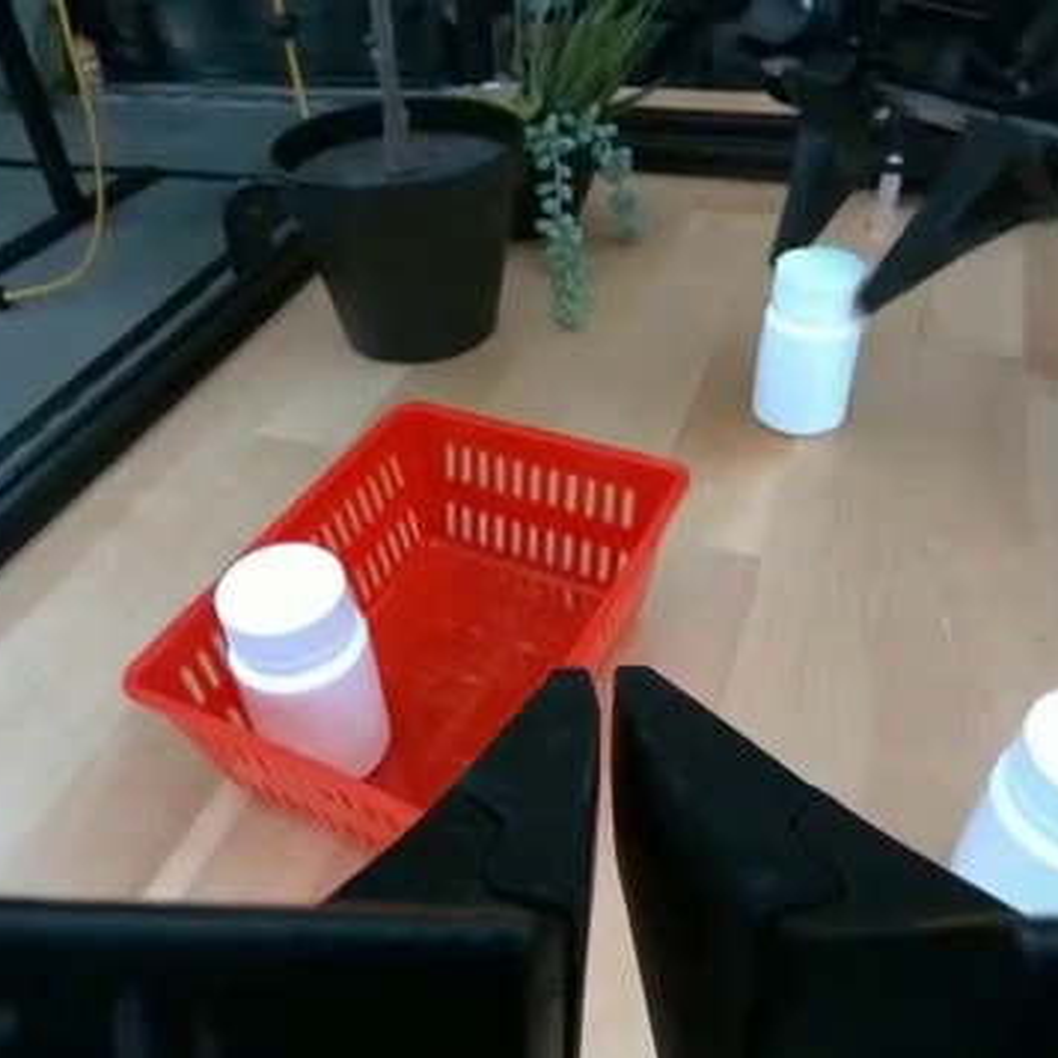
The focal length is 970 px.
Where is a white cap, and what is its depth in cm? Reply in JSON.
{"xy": [280, 598], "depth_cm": 25.8}
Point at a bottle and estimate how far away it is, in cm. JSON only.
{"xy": [301, 655], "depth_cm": 25.5}
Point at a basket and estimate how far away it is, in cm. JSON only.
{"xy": [491, 521], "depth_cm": 35.8}
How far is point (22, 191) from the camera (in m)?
3.02
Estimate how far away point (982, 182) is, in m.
0.34
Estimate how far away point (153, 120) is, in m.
3.42
